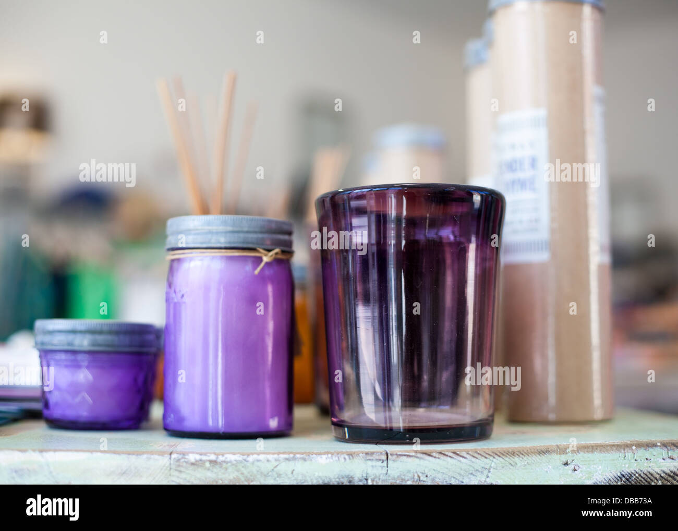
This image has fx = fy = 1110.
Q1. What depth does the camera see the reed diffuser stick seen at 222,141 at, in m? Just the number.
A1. 0.703

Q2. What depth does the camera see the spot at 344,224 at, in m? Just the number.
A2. 0.618

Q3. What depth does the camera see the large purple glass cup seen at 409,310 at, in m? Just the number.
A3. 0.601

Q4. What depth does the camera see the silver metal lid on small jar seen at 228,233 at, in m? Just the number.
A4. 0.648

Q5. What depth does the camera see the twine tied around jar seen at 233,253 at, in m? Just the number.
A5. 0.649

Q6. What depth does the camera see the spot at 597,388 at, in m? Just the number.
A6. 0.718

